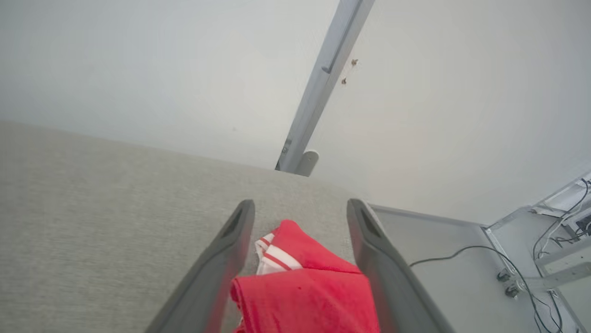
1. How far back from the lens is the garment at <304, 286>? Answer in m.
0.188 m, roughly.
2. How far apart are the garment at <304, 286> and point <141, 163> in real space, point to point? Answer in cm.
Around 23.5 cm, point to point.
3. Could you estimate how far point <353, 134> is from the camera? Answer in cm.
Depth: 56.1 cm.
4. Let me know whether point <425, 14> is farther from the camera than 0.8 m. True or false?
False.
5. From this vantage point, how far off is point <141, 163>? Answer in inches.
10.7 in from the camera.
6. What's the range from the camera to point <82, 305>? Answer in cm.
Estimated at 16.0 cm.
